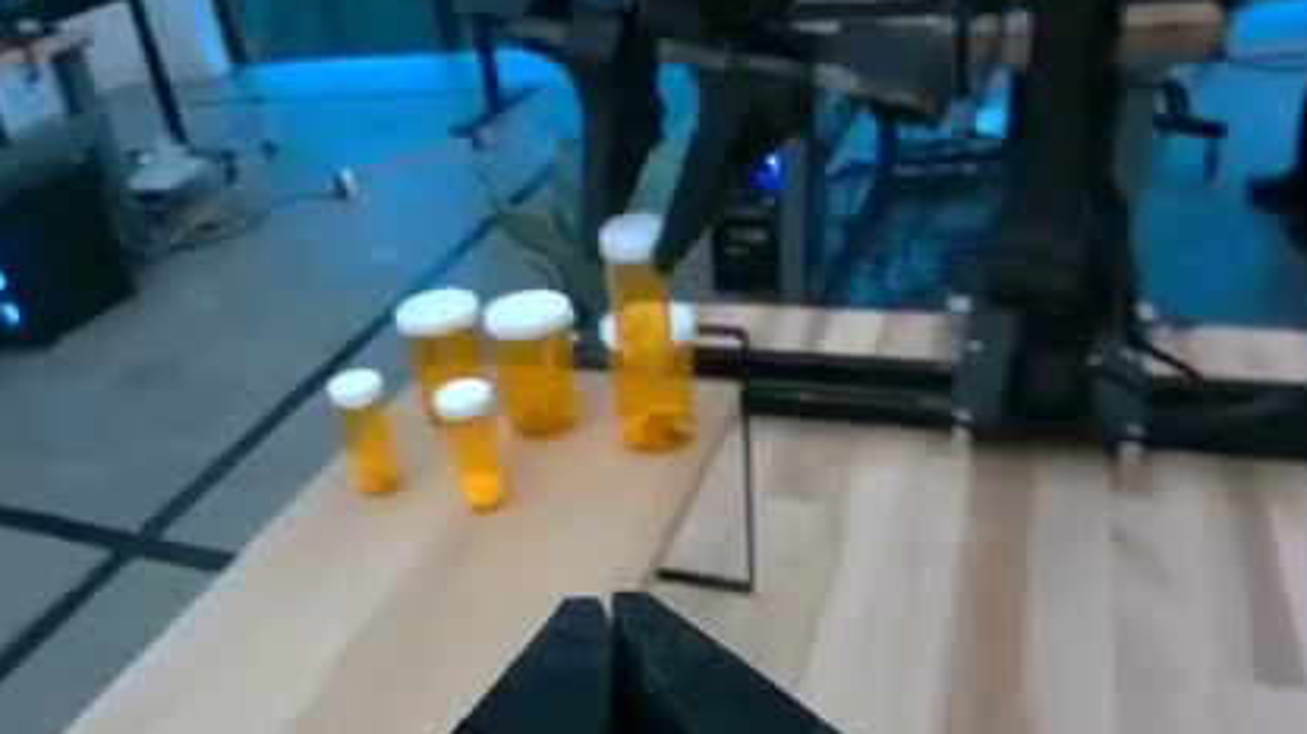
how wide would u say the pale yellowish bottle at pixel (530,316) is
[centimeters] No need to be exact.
about 4 centimeters

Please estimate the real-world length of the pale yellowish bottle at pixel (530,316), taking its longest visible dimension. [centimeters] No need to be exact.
about 8 centimeters

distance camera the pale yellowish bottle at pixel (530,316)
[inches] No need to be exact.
about 21 inches

